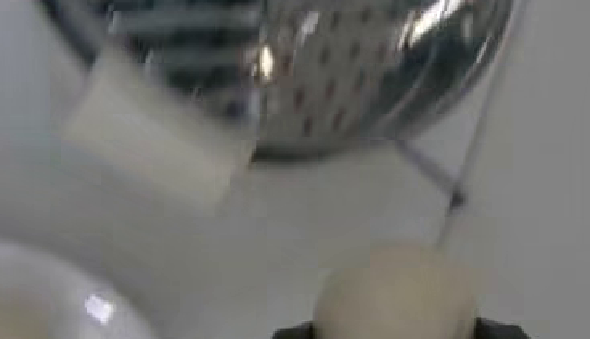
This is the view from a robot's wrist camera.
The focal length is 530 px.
**Question:** Which is closer to the camera if you compare pixel (x=549, y=177) and pixel (x=319, y=108)?
**Answer:** I'd say pixel (x=319, y=108).

**Question:** Which is closer to the camera if you compare pixel (x=291, y=12) and pixel (x=98, y=235)?
**Answer:** I'd say pixel (x=291, y=12).

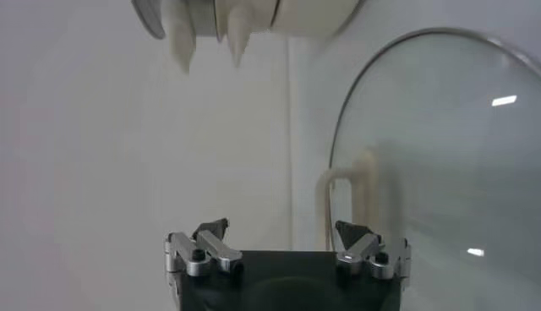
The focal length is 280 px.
**Question:** Which is closer to the camera if you compare the handle at (x=367, y=190) and pixel (x=433, y=281)?
**Answer:** I'd say pixel (x=433, y=281).

**Question:** Which is closer to the camera if you compare pixel (x=414, y=233) and pixel (x=68, y=125)?
**Answer:** I'd say pixel (x=414, y=233).

